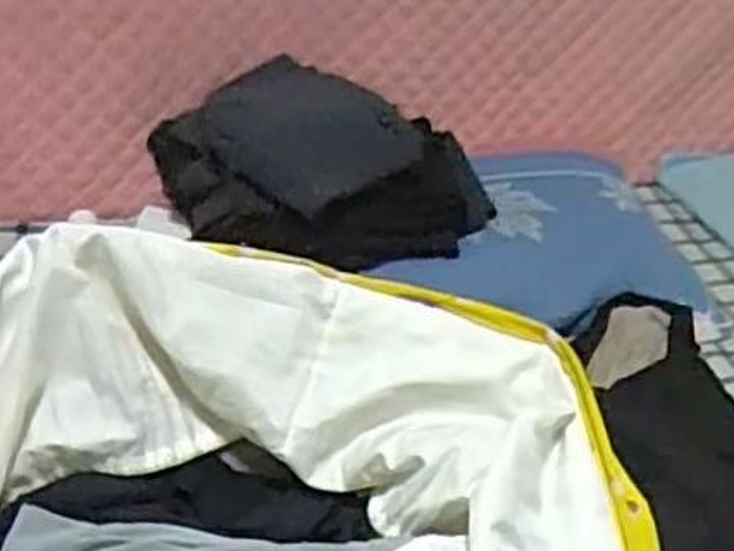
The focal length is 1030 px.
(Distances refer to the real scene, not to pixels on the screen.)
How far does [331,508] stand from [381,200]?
70.3 centimetres

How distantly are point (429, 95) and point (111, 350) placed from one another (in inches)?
38.81

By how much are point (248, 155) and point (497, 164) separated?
1.274ft

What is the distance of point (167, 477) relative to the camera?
0.758m

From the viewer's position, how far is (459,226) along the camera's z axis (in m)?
1.456

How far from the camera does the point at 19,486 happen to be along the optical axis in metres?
0.731

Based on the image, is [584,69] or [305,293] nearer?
[305,293]

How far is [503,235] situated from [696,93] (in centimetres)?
59.1

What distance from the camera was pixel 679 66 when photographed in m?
1.804

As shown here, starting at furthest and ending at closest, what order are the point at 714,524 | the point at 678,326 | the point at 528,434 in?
the point at 678,326 → the point at 714,524 → the point at 528,434

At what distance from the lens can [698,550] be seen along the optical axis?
1068mm

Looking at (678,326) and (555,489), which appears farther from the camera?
(678,326)

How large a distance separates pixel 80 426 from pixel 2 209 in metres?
0.849

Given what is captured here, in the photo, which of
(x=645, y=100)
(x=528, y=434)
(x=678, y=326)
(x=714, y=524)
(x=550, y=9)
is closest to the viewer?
(x=528, y=434)

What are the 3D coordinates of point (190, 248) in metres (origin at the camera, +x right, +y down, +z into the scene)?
(-0.131, -0.020, 0.771)

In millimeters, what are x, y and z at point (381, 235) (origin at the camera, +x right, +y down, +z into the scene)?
(21, -57, 1449)

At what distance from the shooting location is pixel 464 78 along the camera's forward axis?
5.318 ft

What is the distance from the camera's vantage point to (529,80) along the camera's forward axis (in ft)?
5.605

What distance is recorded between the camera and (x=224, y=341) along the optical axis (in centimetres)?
76.2

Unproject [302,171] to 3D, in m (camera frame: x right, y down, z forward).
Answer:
(-0.088, -0.143, 1.426)

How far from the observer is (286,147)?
141.4 centimetres

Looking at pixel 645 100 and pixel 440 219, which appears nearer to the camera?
pixel 440 219

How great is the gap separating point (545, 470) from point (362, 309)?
186 millimetres
